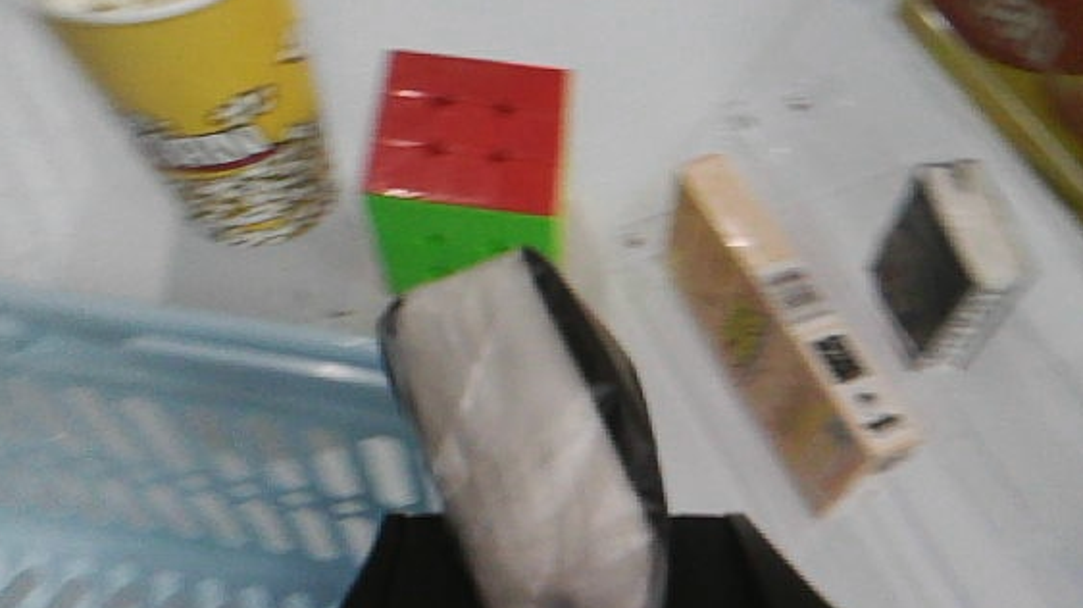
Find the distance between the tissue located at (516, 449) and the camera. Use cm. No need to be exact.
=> 9 cm
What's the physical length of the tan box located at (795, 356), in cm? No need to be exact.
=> 15 cm
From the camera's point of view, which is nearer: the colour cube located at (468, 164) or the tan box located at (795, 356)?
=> the colour cube
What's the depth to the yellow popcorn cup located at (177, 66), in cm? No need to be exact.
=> 37 cm
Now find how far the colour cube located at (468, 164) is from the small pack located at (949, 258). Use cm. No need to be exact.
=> 18 cm
